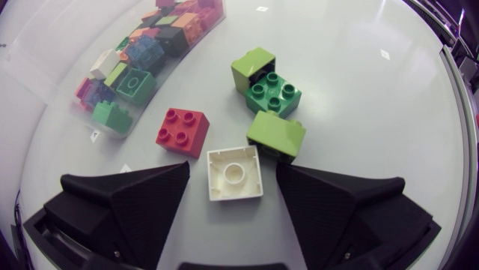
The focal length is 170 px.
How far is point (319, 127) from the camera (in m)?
0.123
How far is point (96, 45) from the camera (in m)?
0.082
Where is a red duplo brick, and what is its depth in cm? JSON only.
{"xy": [182, 133], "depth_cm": 11.7}
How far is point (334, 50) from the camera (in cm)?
15.8
